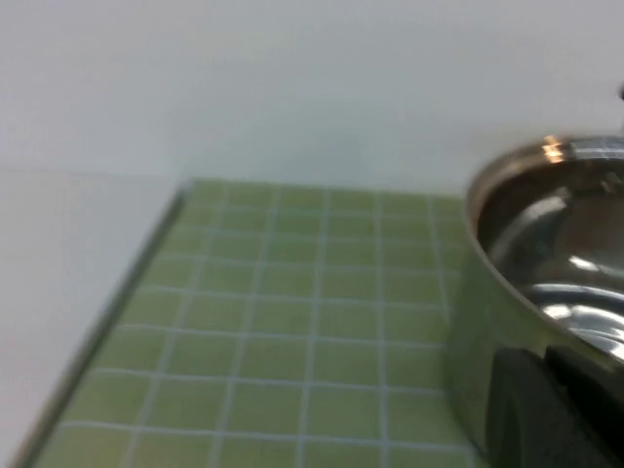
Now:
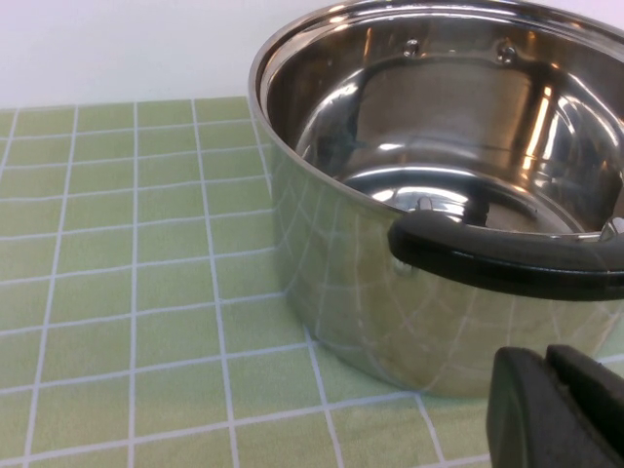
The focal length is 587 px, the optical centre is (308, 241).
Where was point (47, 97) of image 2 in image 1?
[255, 174]
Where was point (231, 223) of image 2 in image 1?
[402, 314]
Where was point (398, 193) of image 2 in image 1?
[577, 311]
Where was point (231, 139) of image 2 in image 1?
[409, 232]
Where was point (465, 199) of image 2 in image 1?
out of view
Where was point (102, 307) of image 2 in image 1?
[280, 371]
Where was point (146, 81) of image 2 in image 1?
[340, 170]
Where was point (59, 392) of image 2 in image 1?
[237, 442]
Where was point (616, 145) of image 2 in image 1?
out of view
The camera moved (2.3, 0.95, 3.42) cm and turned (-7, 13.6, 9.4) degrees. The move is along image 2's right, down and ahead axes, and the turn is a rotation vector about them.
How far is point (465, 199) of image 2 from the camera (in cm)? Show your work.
Same point in image 1: out of view, so can't triangulate
Estimated depth ≈ 44.8 cm
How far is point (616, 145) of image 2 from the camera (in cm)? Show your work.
Same point in image 1: out of view, so can't triangulate
Estimated depth ≈ 36.8 cm
